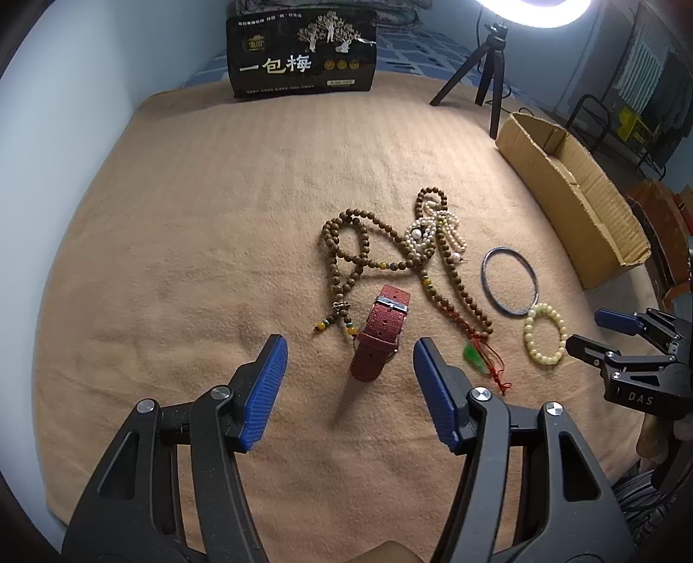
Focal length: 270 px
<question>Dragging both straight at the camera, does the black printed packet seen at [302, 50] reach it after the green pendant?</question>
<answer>yes</answer>
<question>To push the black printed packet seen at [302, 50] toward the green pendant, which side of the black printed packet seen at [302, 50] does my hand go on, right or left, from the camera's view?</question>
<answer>left</answer>
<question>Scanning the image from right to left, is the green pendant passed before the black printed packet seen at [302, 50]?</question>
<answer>yes</answer>
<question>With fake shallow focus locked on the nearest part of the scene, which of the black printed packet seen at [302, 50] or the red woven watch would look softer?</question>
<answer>the black printed packet</answer>
